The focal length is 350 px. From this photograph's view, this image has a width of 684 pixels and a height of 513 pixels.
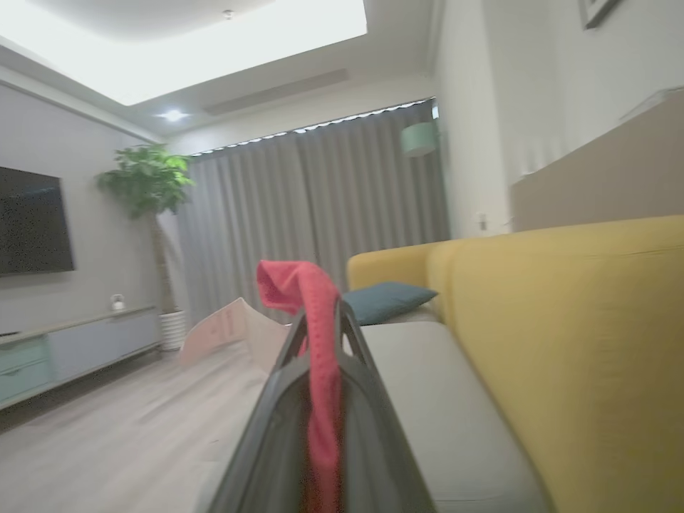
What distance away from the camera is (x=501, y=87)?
165.0cm

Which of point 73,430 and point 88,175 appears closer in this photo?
point 73,430

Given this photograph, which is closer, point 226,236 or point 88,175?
point 88,175

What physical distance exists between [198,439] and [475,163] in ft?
6.843

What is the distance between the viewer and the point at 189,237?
4057 millimetres

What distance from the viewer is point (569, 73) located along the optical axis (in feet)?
4.996

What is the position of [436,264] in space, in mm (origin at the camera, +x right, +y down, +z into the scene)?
(504, 47, 1920)

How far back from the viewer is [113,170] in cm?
309.8

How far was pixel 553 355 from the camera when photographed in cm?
47.3

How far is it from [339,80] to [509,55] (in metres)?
2.272

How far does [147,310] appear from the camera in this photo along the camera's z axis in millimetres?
2881

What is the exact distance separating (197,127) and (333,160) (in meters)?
1.624

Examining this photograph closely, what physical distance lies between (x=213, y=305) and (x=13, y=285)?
196.5 centimetres

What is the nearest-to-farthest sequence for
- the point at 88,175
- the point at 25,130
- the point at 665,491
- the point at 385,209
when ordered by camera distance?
1. the point at 665,491
2. the point at 25,130
3. the point at 88,175
4. the point at 385,209

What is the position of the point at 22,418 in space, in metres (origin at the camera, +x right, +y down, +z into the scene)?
(-1.902, 0.958, 1.857)

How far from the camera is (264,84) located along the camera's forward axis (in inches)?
133.71

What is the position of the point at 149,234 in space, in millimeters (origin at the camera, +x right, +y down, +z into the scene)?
(-1986, -233, 3540)

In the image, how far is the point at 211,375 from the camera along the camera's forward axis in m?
2.266

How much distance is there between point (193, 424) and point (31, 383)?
1.146 meters

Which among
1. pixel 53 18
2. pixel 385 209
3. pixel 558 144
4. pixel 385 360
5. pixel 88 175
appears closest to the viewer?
pixel 385 360

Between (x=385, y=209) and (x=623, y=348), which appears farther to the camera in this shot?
(x=385, y=209)

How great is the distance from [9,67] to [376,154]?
299.4 centimetres

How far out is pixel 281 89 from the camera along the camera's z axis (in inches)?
140.14
